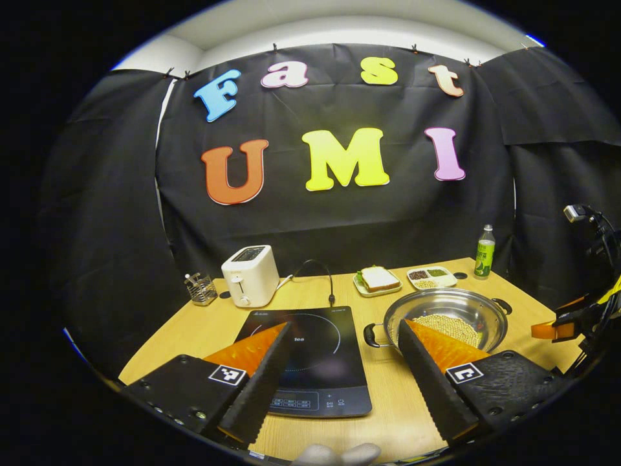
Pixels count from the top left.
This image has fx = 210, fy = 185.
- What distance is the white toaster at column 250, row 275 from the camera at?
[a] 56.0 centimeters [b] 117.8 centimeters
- [a]
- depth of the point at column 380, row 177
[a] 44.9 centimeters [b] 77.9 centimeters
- [b]
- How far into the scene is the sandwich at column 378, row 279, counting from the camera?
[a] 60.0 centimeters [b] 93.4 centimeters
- [a]
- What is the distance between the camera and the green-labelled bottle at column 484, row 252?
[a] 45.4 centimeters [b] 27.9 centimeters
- [a]
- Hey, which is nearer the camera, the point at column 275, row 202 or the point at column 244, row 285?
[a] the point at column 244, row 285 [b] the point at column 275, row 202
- [a]
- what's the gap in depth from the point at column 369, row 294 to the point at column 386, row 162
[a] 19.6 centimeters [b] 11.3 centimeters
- [a]
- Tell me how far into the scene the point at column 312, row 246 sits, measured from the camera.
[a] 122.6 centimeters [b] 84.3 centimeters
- [b]
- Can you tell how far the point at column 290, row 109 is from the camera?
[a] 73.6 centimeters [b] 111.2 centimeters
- [a]
